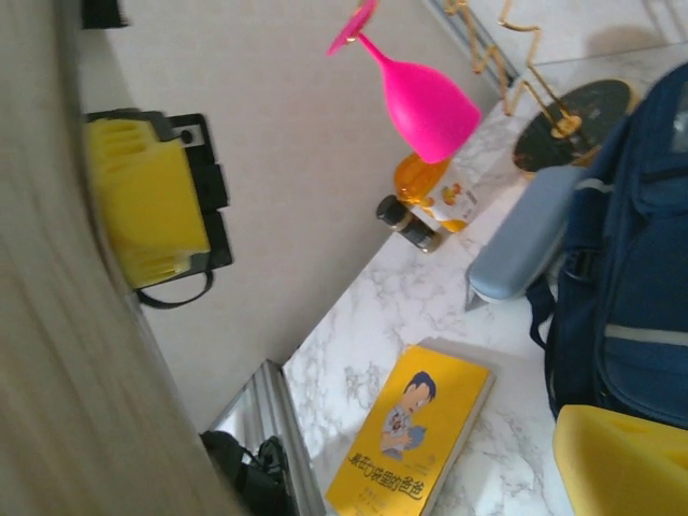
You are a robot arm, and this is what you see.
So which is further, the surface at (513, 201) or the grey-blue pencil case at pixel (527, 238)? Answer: The surface at (513, 201)
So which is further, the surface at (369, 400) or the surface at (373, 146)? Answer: The surface at (373, 146)
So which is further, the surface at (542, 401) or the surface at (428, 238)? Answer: The surface at (428, 238)
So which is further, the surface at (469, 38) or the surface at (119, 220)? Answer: The surface at (469, 38)
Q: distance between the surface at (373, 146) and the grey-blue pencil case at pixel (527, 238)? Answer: ~40.2 cm
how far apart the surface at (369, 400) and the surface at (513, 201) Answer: ~32.9 cm
